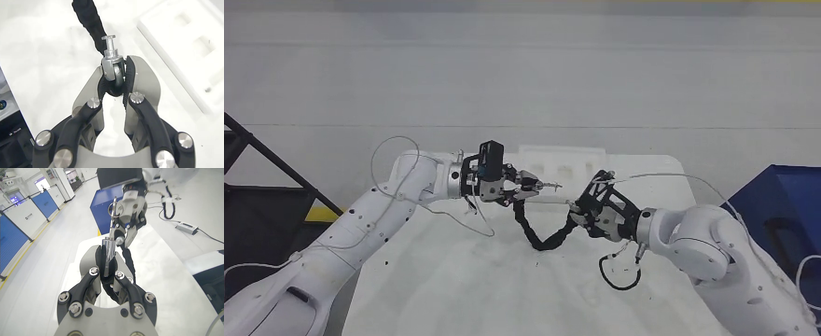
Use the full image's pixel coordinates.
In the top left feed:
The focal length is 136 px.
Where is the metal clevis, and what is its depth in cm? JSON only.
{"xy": [112, 64], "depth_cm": 11.3}
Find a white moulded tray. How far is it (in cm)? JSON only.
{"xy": [163, 13], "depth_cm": 38.6}
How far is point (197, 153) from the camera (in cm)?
31.8
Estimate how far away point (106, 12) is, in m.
0.436
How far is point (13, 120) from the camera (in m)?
0.628
